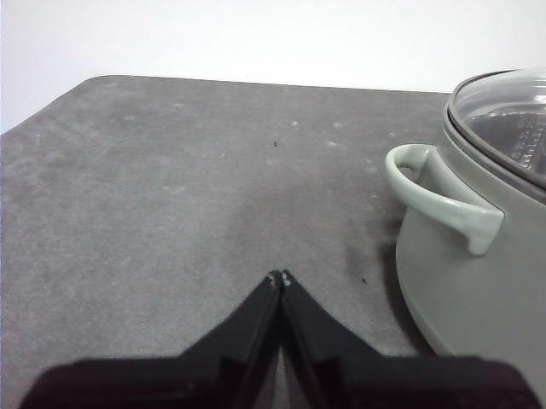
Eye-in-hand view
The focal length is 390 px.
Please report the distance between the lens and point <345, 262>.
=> ~32.0 cm
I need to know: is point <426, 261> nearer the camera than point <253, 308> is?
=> nope
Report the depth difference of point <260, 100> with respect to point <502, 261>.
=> ~47.3 cm
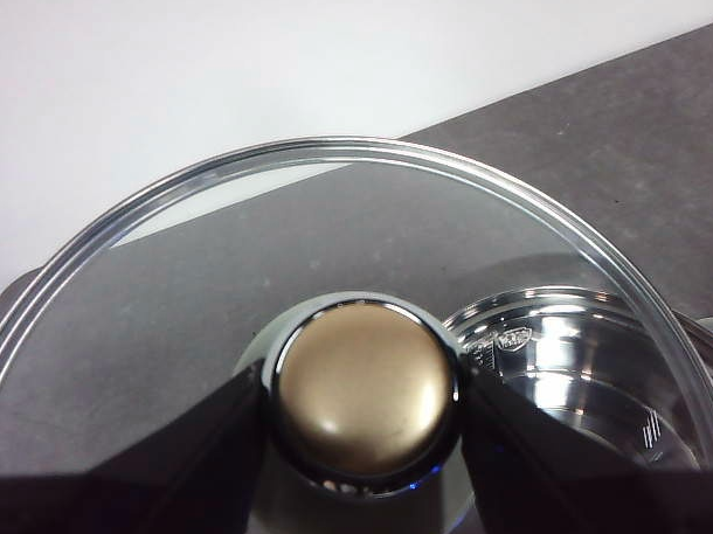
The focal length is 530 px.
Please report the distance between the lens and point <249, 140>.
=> ~74.7 cm
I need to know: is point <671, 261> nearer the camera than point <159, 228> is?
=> yep
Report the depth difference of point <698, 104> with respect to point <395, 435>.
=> ~64.3 cm
